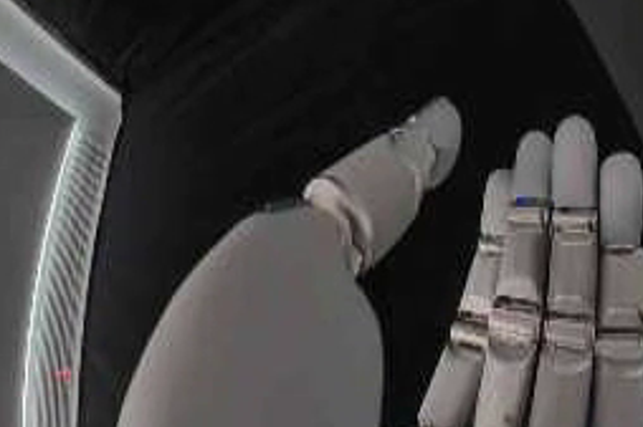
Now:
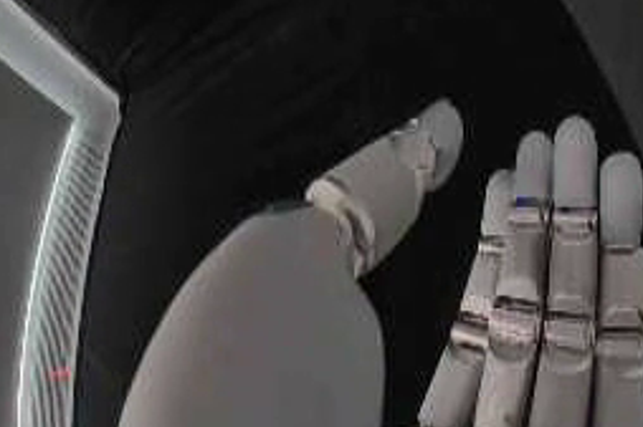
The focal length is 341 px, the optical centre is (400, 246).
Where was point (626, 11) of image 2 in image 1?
[628, 5]
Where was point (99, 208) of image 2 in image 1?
[102, 208]
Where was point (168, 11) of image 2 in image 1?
[167, 10]
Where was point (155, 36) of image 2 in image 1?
[155, 36]
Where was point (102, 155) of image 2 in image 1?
[105, 154]
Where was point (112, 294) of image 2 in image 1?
[114, 294]
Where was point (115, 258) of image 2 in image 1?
[116, 259]
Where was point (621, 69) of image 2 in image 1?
[623, 63]
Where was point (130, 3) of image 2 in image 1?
[129, 3]
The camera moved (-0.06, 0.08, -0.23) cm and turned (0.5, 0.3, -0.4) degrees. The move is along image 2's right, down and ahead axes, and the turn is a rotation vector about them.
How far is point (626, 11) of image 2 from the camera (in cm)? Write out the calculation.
Match in image 1: (628, 5)
Lens distortion: too large to triangulate
Depth by eye ≈ 24.1 cm
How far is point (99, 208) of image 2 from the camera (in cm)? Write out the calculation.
Match in image 1: (102, 208)
Lens distortion: too large to triangulate
Depth by eye ≈ 115.4 cm
